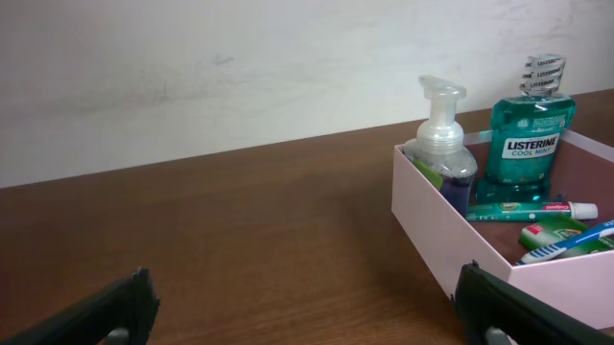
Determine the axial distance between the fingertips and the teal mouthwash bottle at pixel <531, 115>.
approx. 9.3 in
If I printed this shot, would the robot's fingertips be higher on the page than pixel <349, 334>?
yes
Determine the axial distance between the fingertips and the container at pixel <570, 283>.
approx. 3.1 in
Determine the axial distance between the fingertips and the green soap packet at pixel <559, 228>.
approx. 7.0 in
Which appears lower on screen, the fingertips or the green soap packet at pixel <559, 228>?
the fingertips
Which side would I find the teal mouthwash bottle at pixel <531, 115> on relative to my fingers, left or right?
right
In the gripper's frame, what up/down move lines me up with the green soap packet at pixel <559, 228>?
4.3 in down
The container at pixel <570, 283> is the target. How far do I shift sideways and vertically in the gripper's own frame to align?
6.8 in right / 3.2 in down
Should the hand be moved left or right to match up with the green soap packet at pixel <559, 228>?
right
